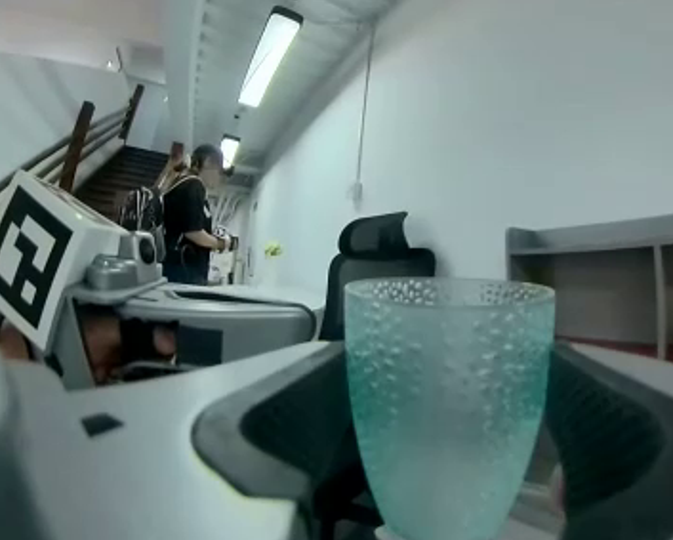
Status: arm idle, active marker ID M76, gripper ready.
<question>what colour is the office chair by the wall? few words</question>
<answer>Black</answer>
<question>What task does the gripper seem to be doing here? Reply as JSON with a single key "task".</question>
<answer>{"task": "picking up or placing a cup"}</answer>
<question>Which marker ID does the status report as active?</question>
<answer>The active marker ID is M76.</answer>
<question>If you stretched a string from the spot at (328, 243) straight to the pale green dimpled plastic cup at (450, 411), how long would it be?</question>
<answer>176.3cm</answer>
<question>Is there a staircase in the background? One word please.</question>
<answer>Yes</answer>
